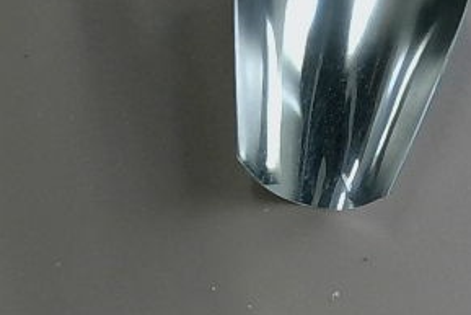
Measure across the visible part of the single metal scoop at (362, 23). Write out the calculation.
Physical size ≈ 9.5 cm
Opposite edges: (233, 23), (460, 23)
Size in the image = 460 - 233 = 227 px
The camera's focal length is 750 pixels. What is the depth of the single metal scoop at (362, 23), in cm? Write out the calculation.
Distance from the camera = focal length × physical size / size in the image = 750 × 9.5 / 227 = 31.4 cm
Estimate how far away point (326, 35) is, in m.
0.32
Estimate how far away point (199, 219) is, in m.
0.35
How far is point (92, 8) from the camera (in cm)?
34.9
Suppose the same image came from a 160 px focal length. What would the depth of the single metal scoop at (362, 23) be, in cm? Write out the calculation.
Distance from the camera = focal length × physical size / size in the image = 160 × 9.5 / 227 = 6.7 cm
